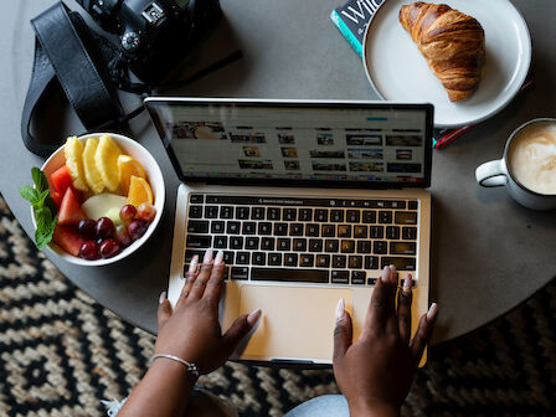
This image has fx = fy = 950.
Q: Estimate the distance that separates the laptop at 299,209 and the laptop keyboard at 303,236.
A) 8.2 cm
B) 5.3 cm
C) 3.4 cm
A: C)
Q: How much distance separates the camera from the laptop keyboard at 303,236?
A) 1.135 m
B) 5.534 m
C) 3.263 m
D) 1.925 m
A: A)
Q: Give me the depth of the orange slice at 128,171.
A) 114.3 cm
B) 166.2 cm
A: A)
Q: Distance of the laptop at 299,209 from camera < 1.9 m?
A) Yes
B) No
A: A)
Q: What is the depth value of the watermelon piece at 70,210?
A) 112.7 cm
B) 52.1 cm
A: A)
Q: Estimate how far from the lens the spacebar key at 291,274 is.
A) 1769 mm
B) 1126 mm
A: B)
